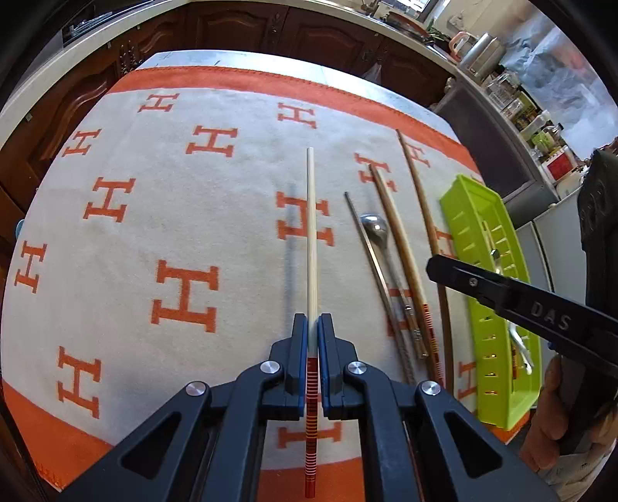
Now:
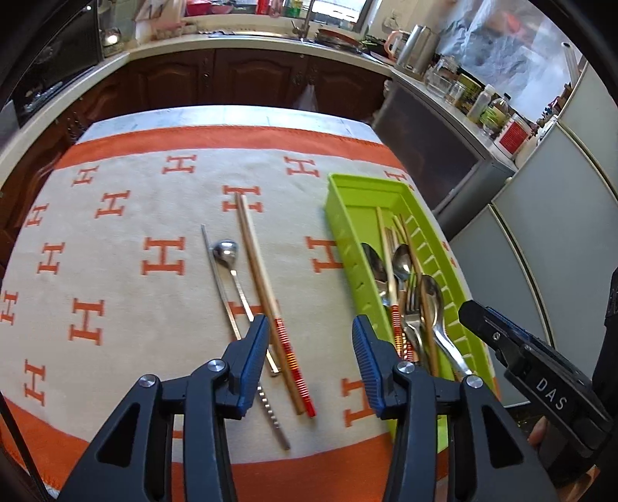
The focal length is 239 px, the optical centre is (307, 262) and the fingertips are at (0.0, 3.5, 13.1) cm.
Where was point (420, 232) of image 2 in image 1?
[506, 241]
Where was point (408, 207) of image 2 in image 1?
[497, 216]
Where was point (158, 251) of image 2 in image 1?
[297, 212]
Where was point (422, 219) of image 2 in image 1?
[509, 231]
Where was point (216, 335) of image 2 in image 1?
[376, 319]
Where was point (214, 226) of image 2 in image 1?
[357, 195]
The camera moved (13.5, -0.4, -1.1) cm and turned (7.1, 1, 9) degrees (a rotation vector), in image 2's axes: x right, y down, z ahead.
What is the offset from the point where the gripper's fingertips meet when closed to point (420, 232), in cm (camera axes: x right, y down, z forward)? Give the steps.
In image 1: (506, 241)
Lens distortion: too large to triangulate
Estimated depth ≈ 27.4 cm
Right of the camera ≈ 14.2 cm
Down from the camera ≈ -3.7 cm
Offset = (right, down, depth) - fingertips = (14.2, -3.7, 27.4) - (0.0, 3.5, 13.1) = (14.2, -7.2, 14.3) cm
Between the fingers? no
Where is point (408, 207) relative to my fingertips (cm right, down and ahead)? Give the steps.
In image 1: (497, 216)
Lens distortion: too large to triangulate
Estimated depth ≈ 29.2 cm
Right of the camera ≈ 13.4 cm
Down from the camera ≈ -7.4 cm
Offset = (right, down, depth) - fingertips = (13.4, -7.4, 29.2) - (0.0, 3.5, 13.1) = (13.4, -10.9, 16.1) cm
Between the fingers? no
